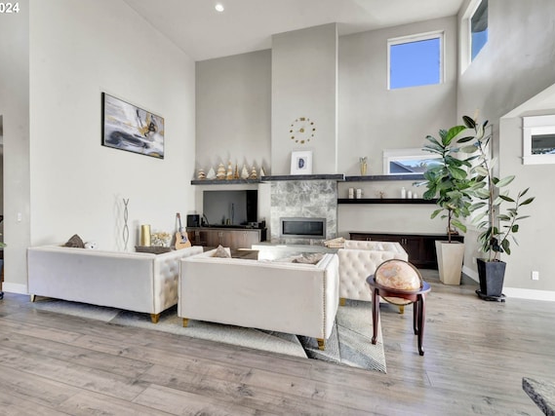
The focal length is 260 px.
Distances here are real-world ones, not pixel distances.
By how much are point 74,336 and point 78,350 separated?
0.35 metres

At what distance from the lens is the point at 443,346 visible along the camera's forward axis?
2.41 m

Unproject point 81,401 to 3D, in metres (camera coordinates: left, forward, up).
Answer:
(1.32, 1.82, -1.31)

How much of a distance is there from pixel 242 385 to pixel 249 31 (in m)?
6.76

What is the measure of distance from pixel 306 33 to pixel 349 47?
108cm

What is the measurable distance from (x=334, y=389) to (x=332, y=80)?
228 inches

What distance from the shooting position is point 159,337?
268 centimetres

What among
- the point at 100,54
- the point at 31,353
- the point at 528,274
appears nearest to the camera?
the point at 31,353

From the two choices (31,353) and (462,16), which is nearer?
(31,353)

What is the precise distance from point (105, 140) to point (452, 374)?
19.4 feet

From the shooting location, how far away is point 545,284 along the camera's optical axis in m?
3.47

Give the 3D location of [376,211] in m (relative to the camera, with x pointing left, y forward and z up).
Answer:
(-2.29, 5.98, -0.09)

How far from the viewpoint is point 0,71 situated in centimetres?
418

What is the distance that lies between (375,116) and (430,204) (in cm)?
235

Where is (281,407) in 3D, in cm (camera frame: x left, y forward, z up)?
(-3, 171, -130)

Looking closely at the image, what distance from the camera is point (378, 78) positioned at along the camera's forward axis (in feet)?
19.6

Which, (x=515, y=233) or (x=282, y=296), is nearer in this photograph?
(x=282, y=296)

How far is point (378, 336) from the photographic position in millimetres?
2608

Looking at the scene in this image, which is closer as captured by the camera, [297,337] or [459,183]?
[297,337]

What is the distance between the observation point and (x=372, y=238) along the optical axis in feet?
18.3

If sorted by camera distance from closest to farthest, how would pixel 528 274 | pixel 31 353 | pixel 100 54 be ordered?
pixel 31 353
pixel 528 274
pixel 100 54

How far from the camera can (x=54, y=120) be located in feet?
13.6

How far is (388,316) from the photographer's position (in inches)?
123
